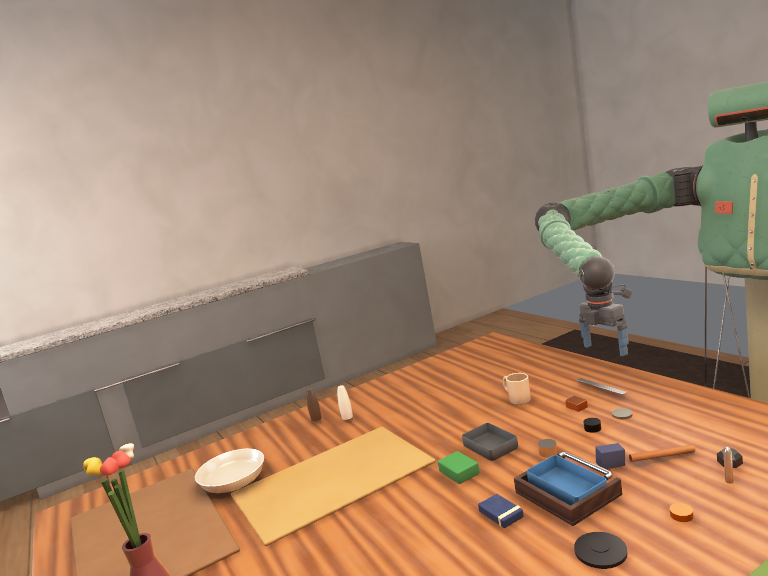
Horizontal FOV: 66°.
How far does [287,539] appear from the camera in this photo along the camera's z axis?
1418mm

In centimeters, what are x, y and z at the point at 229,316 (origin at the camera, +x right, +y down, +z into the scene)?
(-102.8, 19.0, 395.9)

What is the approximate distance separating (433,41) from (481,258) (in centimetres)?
186.5

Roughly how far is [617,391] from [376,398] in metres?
0.808

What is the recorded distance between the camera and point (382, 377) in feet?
7.590

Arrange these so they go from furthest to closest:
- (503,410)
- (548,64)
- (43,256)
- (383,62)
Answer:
(548,64) > (383,62) > (43,256) > (503,410)

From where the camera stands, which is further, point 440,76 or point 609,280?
point 440,76

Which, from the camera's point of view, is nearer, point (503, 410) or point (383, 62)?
point (503, 410)

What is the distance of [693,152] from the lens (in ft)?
16.057

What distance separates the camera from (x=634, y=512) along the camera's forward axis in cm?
127.9

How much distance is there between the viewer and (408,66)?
4.747 metres

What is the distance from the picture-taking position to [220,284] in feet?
13.739

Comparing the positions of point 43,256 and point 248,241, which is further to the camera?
point 248,241

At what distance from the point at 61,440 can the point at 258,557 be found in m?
2.719

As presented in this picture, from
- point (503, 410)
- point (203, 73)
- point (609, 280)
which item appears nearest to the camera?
point (609, 280)

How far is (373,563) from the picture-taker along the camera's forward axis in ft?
4.192

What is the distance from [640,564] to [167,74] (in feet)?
12.616

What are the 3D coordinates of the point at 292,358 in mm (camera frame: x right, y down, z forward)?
(-647, 499, 4209)

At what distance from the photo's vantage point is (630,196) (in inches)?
81.30

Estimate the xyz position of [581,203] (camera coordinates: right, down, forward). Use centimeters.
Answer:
(66.9, -28.6, 201.4)

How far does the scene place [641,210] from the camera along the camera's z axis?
6.973ft

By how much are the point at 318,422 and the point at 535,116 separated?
4300 mm

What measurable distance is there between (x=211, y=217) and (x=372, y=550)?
10.518 feet
